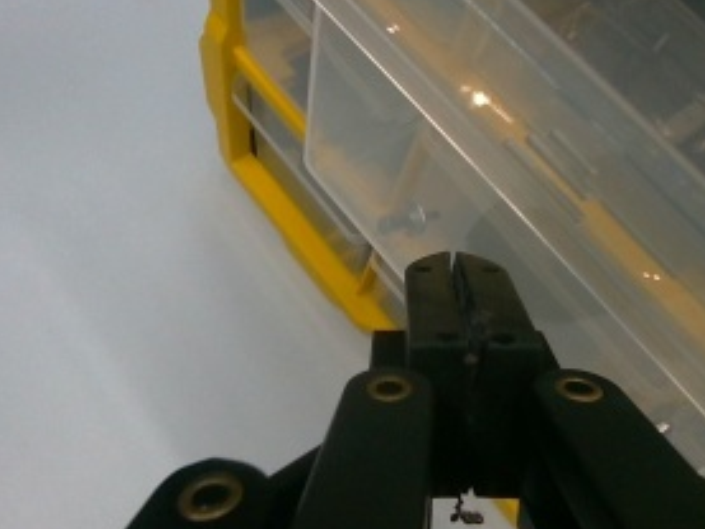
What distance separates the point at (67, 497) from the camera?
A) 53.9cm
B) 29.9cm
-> B
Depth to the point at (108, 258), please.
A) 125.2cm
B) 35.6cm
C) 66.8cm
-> B
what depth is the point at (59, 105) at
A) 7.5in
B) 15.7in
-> B
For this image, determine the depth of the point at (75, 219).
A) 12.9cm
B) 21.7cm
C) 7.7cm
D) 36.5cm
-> D
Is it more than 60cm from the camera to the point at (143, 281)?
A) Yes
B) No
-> B
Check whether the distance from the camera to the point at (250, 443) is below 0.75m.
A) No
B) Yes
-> B
